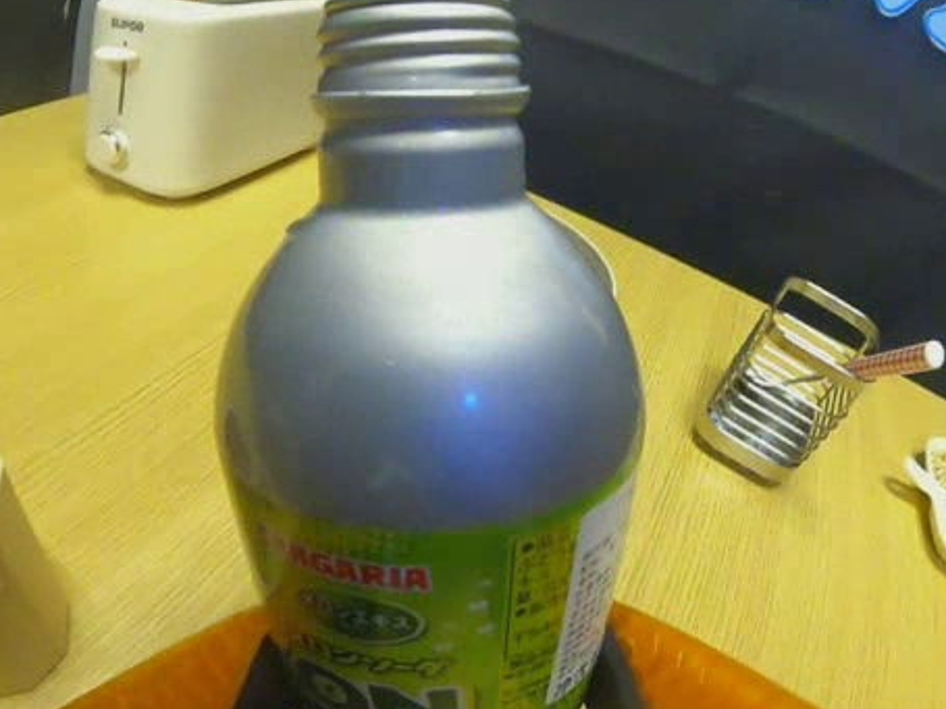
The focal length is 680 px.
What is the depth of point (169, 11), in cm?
39.5
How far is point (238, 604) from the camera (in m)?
0.25
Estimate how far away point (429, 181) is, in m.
0.08
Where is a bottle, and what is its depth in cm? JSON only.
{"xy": [427, 366], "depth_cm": 7.6}
